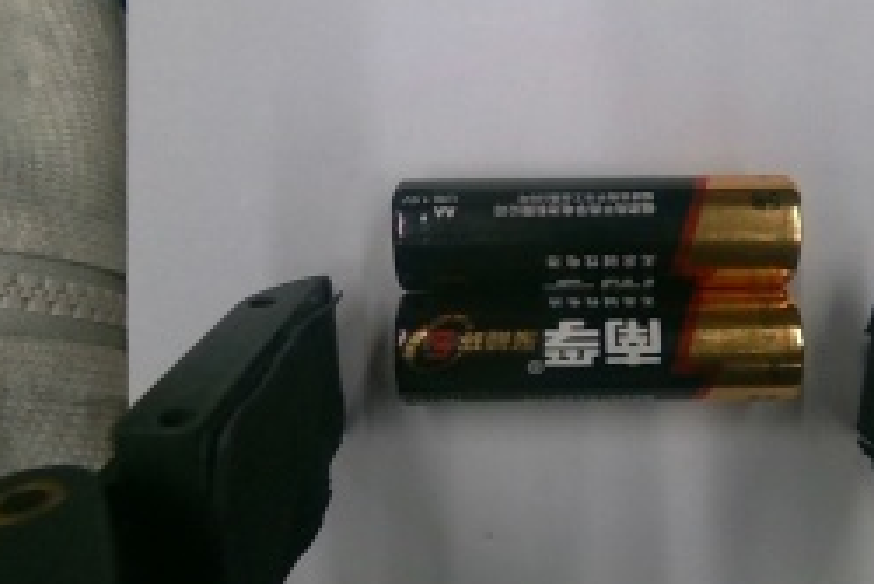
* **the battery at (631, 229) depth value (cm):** 9.1
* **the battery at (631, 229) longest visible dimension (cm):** 4.9
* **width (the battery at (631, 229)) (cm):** 1.3
